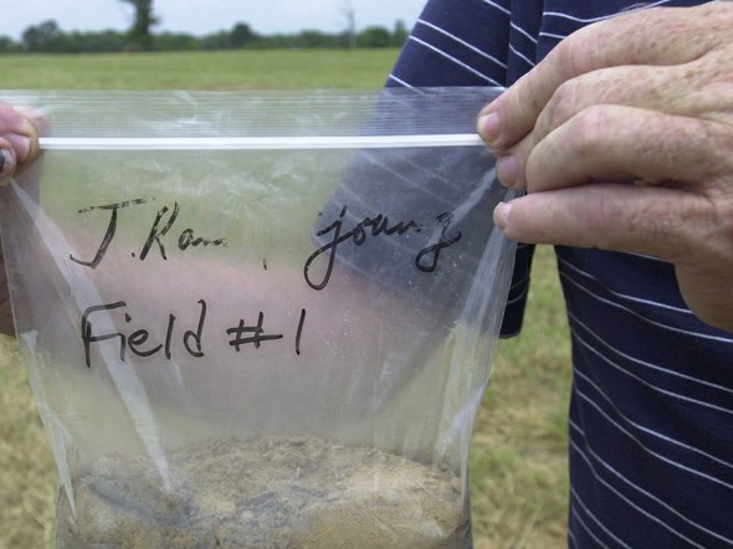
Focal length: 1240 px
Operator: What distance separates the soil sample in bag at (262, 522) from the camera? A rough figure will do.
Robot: Somewhere near 44 centimeters.
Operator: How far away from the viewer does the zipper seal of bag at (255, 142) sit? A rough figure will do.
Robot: Estimated at 43 centimeters.
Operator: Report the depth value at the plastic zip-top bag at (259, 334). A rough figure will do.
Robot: 45 centimeters, roughly.
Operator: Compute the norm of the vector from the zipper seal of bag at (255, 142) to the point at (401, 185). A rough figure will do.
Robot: The distance is about 5 centimeters.
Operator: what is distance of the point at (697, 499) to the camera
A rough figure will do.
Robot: Approximately 46 centimeters.
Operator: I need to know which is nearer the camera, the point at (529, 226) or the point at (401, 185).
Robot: The nearer one is the point at (529, 226).
